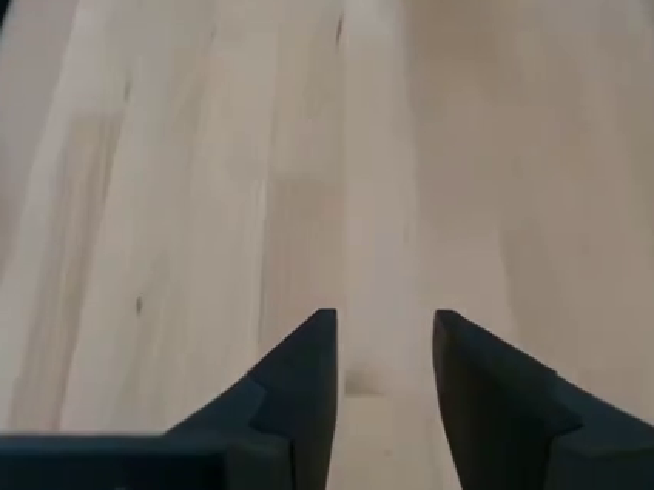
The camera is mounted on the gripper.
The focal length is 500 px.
Depth estimate for the spot at pixel (105,255), please.
~11.4 inches

How distant is the spot at pixel (378,429) from the spot at pixel (264,79)?
~9.3 inches

What's the depth of the spot at pixel (264,79) in this frame?
~13.6 inches

